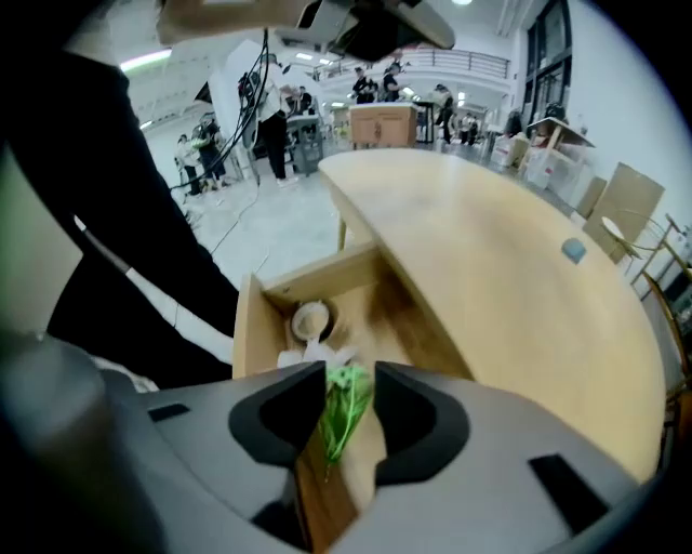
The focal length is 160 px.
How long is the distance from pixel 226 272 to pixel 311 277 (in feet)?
3.157

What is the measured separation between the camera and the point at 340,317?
8.75 inches

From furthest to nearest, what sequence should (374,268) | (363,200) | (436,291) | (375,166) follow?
(375,166) → (374,268) → (363,200) → (436,291)

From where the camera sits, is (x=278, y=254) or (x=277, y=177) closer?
(x=278, y=254)

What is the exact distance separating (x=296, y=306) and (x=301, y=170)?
8.002 feet

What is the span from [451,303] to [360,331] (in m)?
0.134

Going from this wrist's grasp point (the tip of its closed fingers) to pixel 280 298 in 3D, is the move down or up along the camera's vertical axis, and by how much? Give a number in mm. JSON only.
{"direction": "up", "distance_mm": 31}

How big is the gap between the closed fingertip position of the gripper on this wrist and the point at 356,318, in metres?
0.114

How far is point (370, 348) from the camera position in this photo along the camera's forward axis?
0.193m

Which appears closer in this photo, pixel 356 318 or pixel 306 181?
pixel 356 318

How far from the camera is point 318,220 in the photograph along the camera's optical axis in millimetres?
1095

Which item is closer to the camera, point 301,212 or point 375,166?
point 375,166

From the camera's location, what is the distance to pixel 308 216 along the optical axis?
1.134 m

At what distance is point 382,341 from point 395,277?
0.342 ft

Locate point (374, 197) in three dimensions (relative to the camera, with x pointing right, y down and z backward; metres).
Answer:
(0.034, -0.111, -0.199)

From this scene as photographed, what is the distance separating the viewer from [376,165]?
0.326 m

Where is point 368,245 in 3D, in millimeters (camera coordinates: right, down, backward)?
(24, -46, -200)

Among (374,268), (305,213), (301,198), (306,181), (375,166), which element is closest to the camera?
(374,268)

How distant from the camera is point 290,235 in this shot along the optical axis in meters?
1.011

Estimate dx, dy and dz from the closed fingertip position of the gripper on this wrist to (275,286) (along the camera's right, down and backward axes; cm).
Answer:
(-8.4, -4.8, -8.6)

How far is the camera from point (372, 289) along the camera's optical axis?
0.244 m

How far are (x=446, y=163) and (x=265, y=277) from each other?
887 mm

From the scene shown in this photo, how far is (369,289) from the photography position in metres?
0.245

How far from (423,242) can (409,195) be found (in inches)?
4.29

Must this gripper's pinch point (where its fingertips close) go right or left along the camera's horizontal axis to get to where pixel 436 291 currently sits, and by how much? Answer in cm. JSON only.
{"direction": "right", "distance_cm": 6.5}

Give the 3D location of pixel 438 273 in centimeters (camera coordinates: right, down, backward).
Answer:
(6.5, -0.6, -11.0)

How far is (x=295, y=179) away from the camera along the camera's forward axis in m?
1.727
